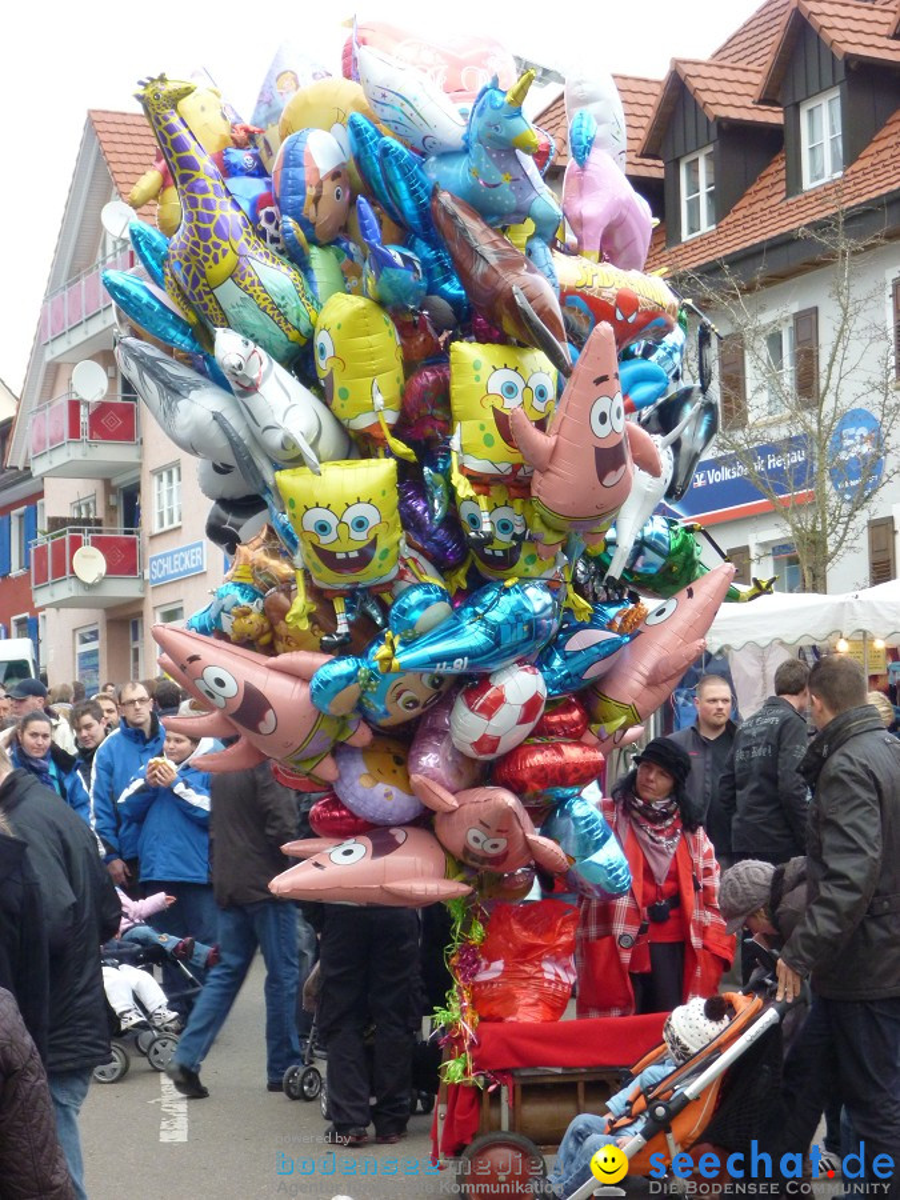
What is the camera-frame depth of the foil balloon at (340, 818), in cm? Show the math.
Opposite edges: (310, 827), (377, 827)
Physical size across the view ≈ 26.9 cm
Size in the image = 377 − 310 = 67 px
Focal length ≈ 1730 px
Depth = focal length × physical size / size in the image = 1730 × 26.9 / 67 = 694.6 cm
